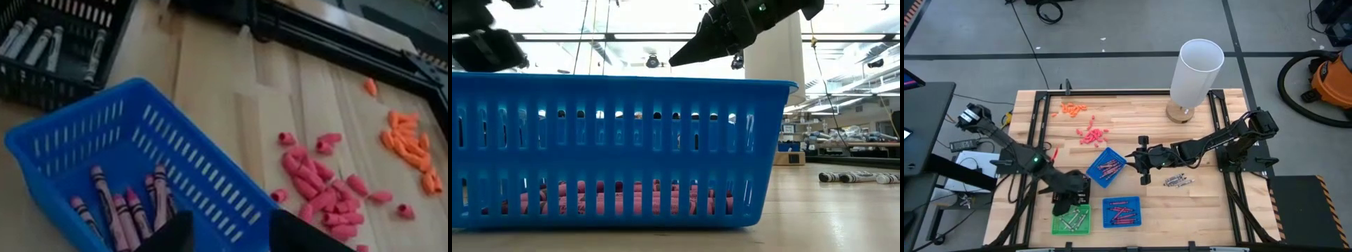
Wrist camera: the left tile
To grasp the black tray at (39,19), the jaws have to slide left.
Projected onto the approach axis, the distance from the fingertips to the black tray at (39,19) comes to 293 mm.
